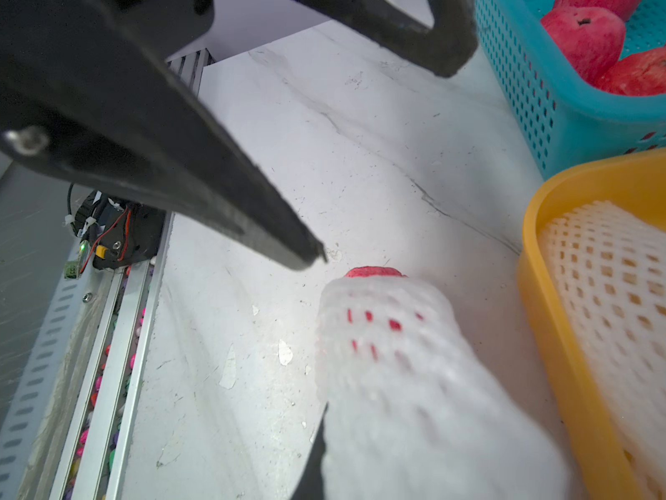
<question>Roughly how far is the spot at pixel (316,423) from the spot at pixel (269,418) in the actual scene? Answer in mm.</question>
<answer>Approximately 147 mm.</answer>
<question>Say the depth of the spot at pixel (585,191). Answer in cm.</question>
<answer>Maybe 16.1 cm.</answer>
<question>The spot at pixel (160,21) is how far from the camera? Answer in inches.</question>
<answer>3.3 in or so.</answer>
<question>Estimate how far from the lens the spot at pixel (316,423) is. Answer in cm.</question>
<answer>About 7.8 cm from the camera.</answer>
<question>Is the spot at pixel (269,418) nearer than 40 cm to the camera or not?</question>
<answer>Yes.</answer>
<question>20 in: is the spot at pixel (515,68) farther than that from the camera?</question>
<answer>No.</answer>
